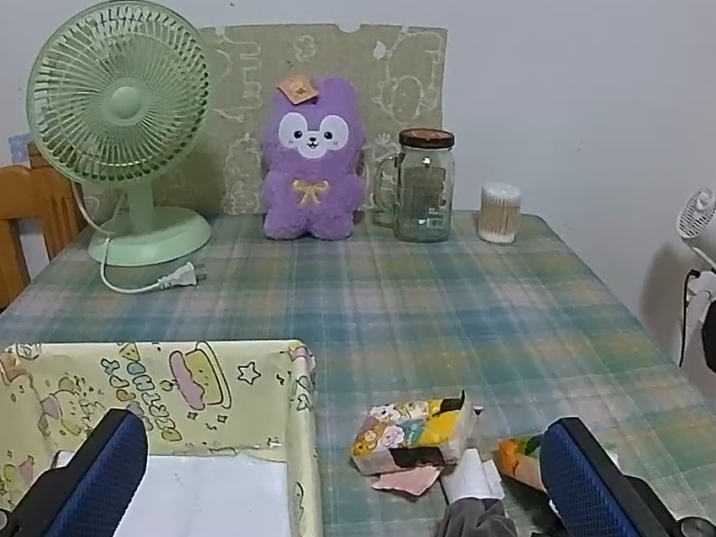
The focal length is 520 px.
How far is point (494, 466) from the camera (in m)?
0.326
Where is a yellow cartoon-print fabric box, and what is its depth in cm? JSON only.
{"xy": [243, 395], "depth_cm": 30.7}
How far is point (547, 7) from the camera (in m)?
0.662
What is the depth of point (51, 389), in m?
0.294
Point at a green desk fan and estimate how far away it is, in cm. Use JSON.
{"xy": [116, 101], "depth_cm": 48.9}
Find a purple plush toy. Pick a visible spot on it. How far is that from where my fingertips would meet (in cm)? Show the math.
Where the fingertips would meet: at (340, 406), depth: about 13.1 cm
Purple plush toy: at (314, 193), depth: about 66.2 cm
Ahead = object depth - fingertip depth = 66.2 - 13.1 = 53.1 cm
Right of the fingertips: about -3.4 cm
Down from the fingertips: about -13.4 cm
Straight-line distance = sqrt(ahead^2 + right^2 + down^2) = sqrt(53.1^2 + (-3.4)^2 + (-13.4)^2) = 54.9 cm
